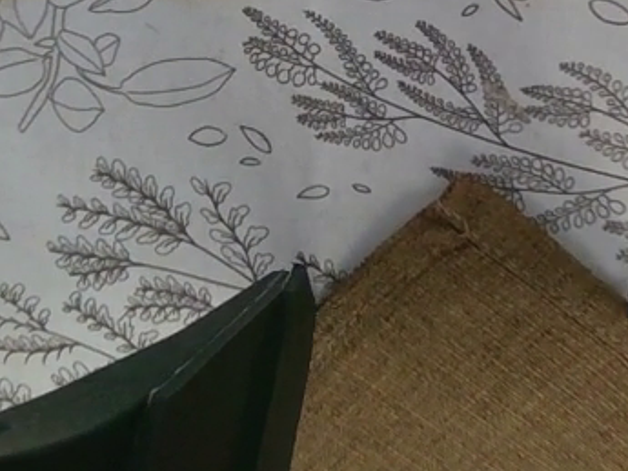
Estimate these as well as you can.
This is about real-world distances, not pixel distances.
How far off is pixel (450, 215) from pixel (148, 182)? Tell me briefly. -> ~5.6 centimeters
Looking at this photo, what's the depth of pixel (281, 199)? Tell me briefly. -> Depth: 15.0 centimeters.
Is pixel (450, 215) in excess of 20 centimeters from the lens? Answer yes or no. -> No.
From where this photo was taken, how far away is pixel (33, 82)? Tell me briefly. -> 14.9 centimeters, roughly.
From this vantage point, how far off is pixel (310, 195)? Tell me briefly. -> Roughly 14.9 centimeters from the viewpoint.
